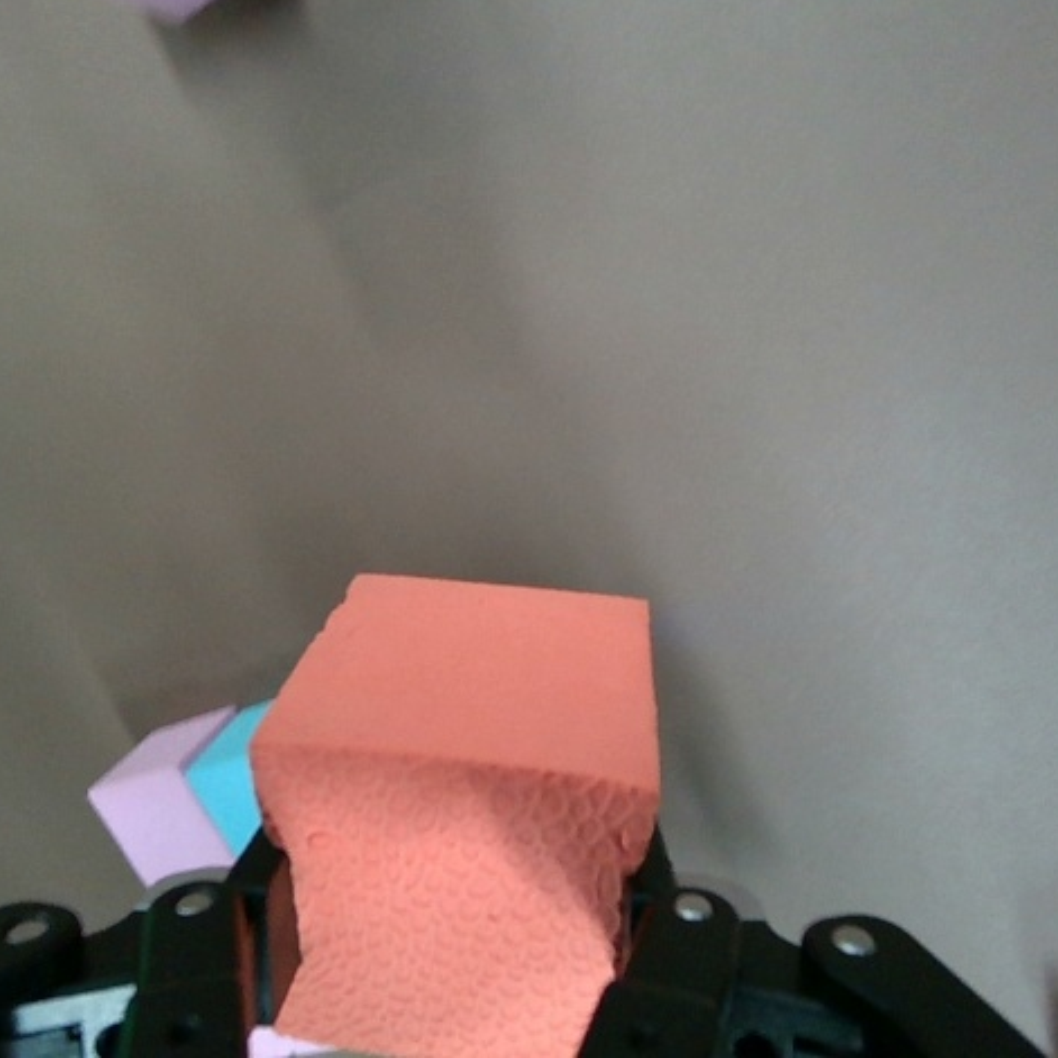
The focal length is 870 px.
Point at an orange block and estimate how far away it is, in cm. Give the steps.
Pixel: (457, 744)
Edge pixels: (263, 816), (654, 816)
Size in pixels = 654 - 263 = 391 px
Actual size ~ 6.0 cm
Distance from the camera = focal length * actual size / size in pixels = 870 * 6.0 / 391 = 13.4 cm
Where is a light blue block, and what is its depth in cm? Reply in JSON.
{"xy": [223, 782], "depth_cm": 42.2}
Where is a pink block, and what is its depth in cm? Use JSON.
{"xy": [147, 805], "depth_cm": 43.6}
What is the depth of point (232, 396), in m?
0.416
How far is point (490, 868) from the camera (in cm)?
13.3
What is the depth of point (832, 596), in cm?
38.8
